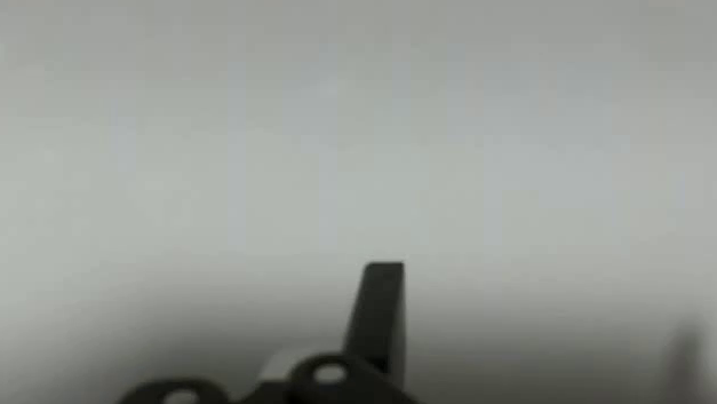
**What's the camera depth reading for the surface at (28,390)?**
18.4 cm

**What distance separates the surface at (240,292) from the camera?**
19.4 cm

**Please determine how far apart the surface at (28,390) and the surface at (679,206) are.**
17.0 cm

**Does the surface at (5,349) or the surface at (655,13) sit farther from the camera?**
the surface at (655,13)

